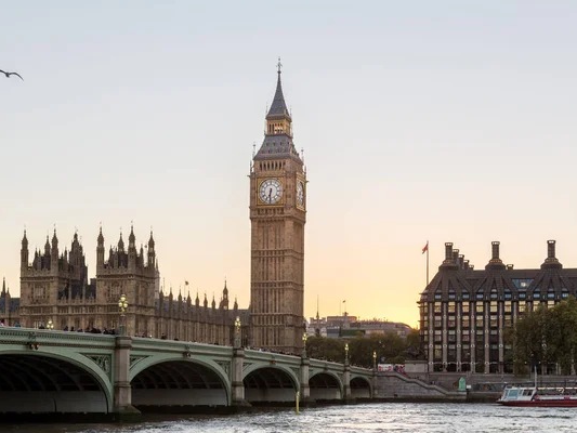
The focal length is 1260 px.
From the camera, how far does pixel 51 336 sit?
6912 cm

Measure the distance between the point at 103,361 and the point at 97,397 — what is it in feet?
10.1

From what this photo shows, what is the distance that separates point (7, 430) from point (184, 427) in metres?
11.4

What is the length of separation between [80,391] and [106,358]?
3792mm

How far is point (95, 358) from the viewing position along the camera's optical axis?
75.0m

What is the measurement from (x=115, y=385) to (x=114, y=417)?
188 cm

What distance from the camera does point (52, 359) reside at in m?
72.3

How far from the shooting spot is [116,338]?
76.7m

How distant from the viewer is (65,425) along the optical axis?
75.6 m

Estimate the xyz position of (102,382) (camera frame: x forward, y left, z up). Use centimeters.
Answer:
(7506, 1111, -992)

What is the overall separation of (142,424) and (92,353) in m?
6.37

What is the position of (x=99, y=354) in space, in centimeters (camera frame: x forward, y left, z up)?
(7506, 1131, -824)

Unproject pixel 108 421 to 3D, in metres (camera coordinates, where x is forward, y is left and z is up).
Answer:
(75.87, 10.84, -12.37)

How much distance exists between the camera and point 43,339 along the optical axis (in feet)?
224

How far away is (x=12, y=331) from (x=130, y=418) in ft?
44.4

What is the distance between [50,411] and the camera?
79618mm

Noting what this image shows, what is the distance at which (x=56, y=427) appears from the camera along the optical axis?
74619 millimetres

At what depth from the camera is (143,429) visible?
2891 inches
